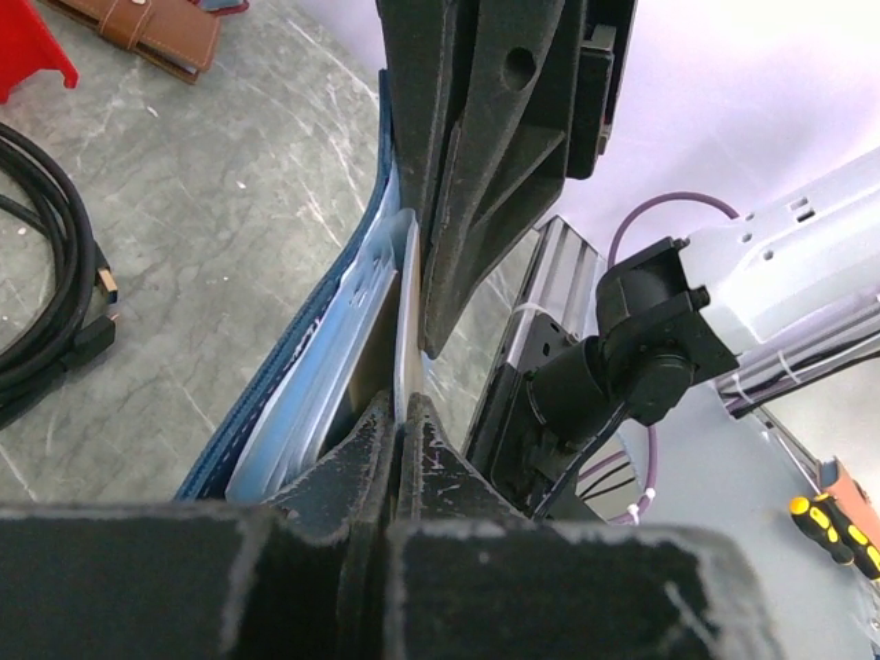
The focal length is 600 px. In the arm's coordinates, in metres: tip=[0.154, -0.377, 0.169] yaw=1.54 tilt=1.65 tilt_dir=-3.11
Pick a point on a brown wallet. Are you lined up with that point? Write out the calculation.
Brown wallet: pixel (161, 28)
Where the gripper would land, going straight down: (190, 589)
Error right in the picture ≈ -0.131 m
Error up in the picture ≈ 0.311 m
Picture right, in the arm's axes = (cos(yaw), sin(yaw)) = (cos(1.54), sin(1.54)) = (0.031, 1.000)
Picture up, in the arm's axes = (-sin(yaw), cos(yaw)) = (-1.000, 0.031)
Move = error right × picture right + error up × picture up = -0.131 × (0.031, 1.000) + 0.311 × (-1.000, 0.031) = (-0.315, -0.121) m
Goal = tip + move = (0.154, -0.377) + (-0.315, -0.121) = (-0.161, -0.498) m
Length of the move = √((-0.315)² + (-0.121)²) = 0.337 m
Lined up (within 0.02 m)? 0.337 ≥ 0.02, so no
